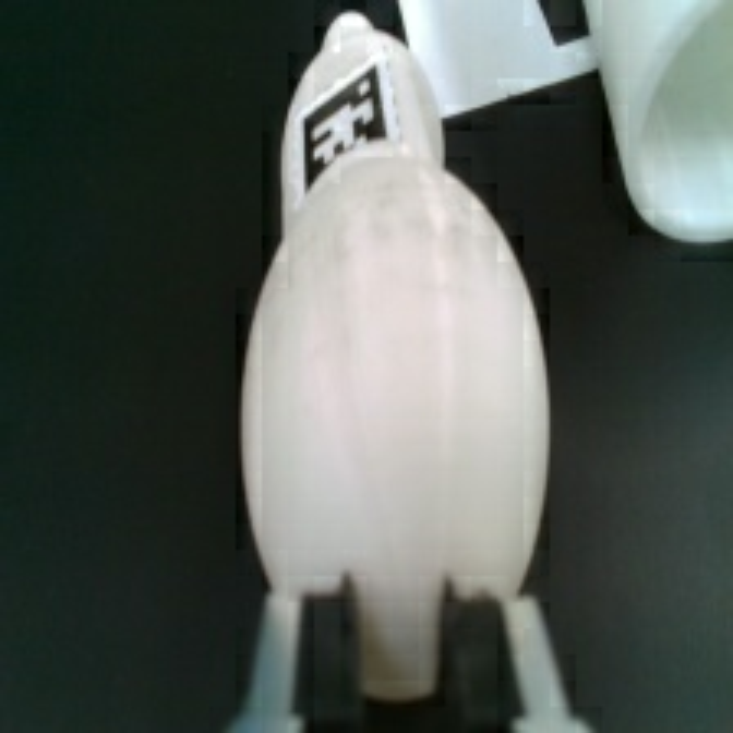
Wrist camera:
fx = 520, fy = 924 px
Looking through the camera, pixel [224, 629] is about 0.123 metres away.
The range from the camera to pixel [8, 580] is 0.131 metres.
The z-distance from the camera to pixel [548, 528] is 0.127 metres.
